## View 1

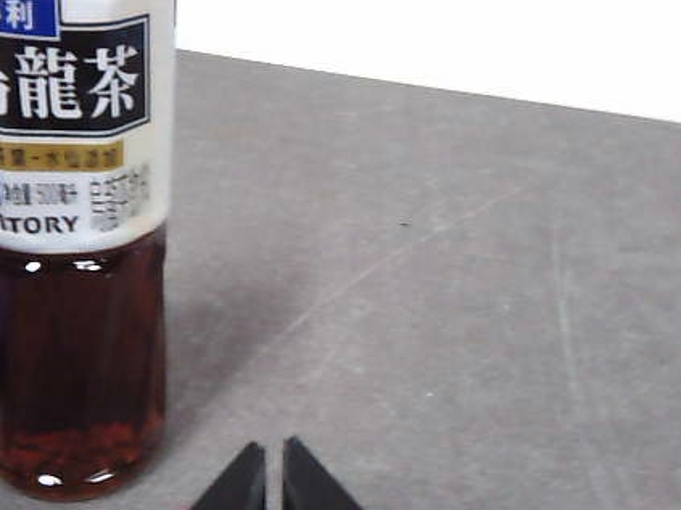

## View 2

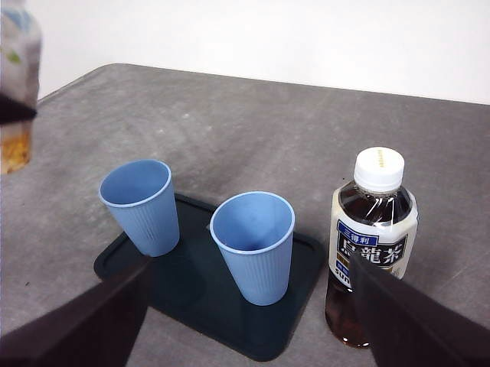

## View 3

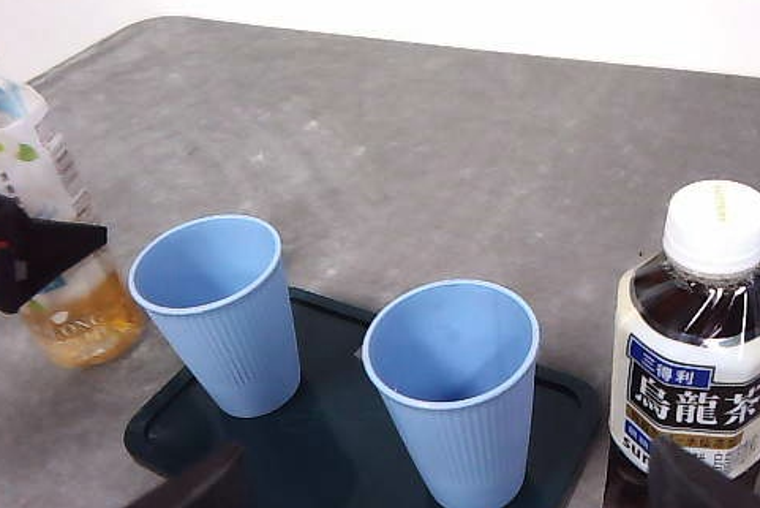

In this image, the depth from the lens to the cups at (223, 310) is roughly 37 cm.
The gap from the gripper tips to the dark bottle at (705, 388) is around 15 cm.
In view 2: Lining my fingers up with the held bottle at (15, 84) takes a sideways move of 15 cm left.
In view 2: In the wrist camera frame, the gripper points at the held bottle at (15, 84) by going up.
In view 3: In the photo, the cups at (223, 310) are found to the left of the gripper.
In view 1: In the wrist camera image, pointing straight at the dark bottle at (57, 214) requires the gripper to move up.
